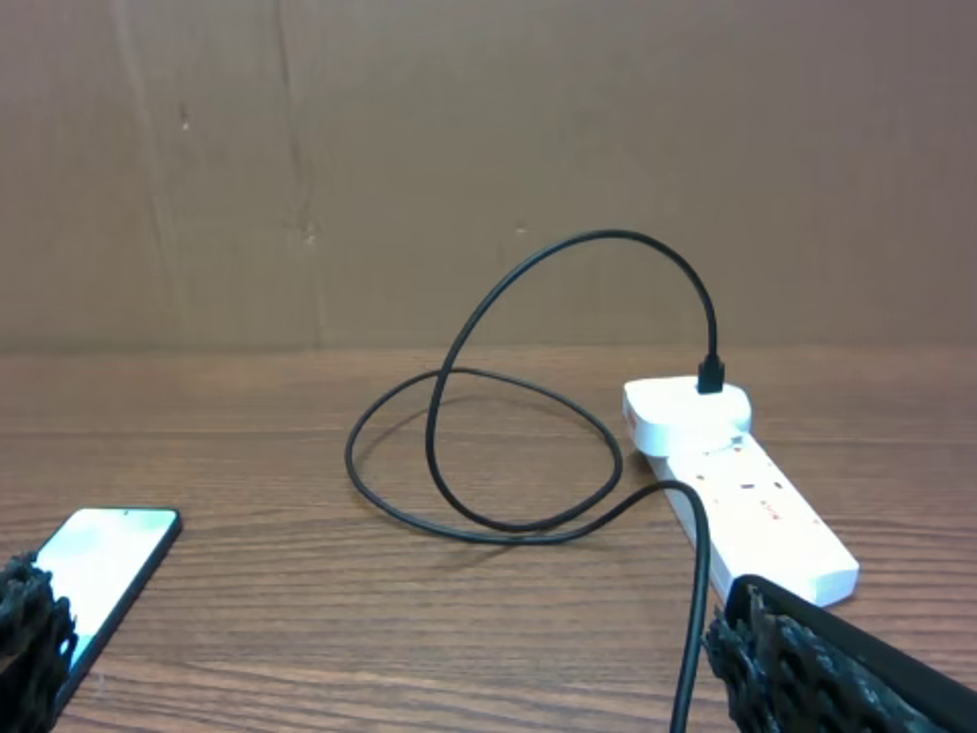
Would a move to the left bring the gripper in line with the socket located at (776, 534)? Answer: nope
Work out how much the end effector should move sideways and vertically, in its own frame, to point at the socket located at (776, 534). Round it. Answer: right by 0.19 meters, down by 0.14 meters
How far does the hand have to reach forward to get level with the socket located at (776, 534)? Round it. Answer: roughly 0.19 meters
